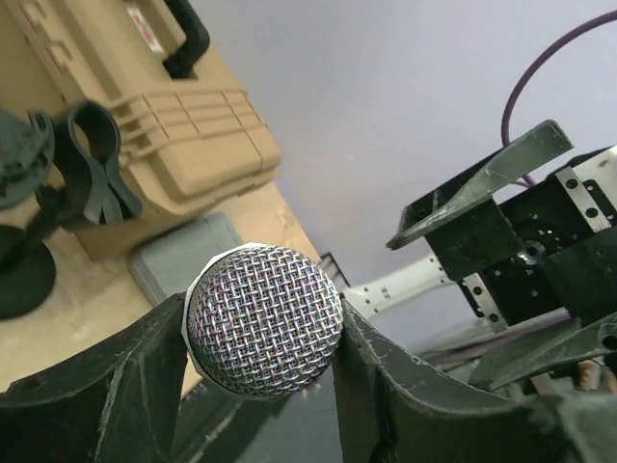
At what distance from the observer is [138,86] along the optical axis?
406 millimetres

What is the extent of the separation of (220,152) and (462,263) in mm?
297

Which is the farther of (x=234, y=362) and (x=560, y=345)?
(x=560, y=345)

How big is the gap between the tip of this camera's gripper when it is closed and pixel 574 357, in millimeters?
173

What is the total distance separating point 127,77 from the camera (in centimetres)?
40.0

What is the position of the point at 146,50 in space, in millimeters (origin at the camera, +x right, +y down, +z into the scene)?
(-189, -210, 468)

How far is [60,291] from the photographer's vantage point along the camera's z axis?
0.470 metres

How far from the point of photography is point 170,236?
0.580 metres

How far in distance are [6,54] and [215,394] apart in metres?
0.496

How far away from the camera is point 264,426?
0.604 meters

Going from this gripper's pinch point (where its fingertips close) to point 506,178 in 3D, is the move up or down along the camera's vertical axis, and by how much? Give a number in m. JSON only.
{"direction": "up", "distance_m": 0.055}

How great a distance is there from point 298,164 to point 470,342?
1.697ft

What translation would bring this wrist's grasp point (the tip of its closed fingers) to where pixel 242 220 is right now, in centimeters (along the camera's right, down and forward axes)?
(-11.1, -4.7, 64.7)

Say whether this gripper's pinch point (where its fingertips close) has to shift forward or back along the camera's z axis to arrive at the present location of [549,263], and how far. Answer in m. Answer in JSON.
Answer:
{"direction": "forward", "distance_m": 0.105}

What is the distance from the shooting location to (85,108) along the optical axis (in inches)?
11.93

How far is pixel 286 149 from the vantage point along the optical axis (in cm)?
92.5

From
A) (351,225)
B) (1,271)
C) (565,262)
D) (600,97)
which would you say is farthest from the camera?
(351,225)

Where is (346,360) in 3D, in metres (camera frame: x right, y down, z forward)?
(0.009, 0.029, 0.095)

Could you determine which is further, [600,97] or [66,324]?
[600,97]

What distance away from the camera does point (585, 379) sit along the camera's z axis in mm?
750

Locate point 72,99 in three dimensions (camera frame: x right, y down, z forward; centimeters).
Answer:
(-23.8, -13.3, 40.2)

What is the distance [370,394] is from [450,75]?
31.08 inches

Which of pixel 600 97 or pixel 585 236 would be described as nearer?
pixel 585 236

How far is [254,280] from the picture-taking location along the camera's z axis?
0.356 ft

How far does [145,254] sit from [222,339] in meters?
0.476

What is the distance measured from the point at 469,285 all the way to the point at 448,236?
0.034 m

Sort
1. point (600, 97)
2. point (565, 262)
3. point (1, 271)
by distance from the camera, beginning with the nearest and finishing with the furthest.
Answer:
point (565, 262) < point (1, 271) < point (600, 97)
